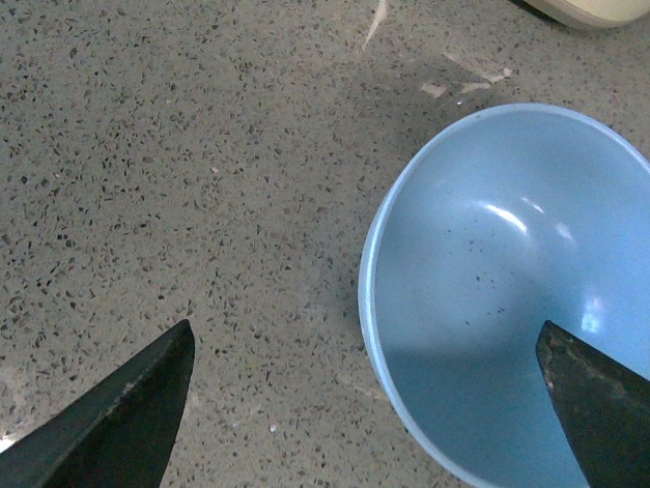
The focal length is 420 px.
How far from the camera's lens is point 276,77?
0.185 metres

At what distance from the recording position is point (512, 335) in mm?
192

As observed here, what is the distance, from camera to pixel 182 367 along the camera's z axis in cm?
9.2

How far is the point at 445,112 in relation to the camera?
8.07 inches

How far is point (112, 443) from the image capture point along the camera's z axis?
0.067 m

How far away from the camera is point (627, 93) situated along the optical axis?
0.238 metres

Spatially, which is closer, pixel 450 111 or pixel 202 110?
pixel 202 110

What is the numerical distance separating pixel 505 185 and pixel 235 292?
127 millimetres

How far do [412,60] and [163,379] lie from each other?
0.608ft

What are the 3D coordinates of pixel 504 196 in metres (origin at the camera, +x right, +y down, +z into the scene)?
(0.082, -0.022, 0.189)

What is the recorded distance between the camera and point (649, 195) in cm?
15.9

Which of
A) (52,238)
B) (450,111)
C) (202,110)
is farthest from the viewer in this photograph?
(450,111)

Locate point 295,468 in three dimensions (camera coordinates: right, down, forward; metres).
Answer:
(-0.012, 0.090, 0.164)

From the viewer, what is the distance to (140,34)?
0.173 metres

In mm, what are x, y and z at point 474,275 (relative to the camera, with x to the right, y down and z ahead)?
(70, 15, 193)

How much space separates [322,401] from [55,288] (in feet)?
0.368

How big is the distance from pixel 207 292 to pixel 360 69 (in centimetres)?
12.4

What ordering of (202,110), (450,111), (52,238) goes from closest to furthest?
(52,238) → (202,110) → (450,111)

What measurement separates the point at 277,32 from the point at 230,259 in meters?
0.106

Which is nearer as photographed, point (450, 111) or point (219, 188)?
point (219, 188)

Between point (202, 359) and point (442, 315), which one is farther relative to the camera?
point (442, 315)

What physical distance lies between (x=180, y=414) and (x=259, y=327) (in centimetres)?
7.6

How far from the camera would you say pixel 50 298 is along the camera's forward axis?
0.151 meters
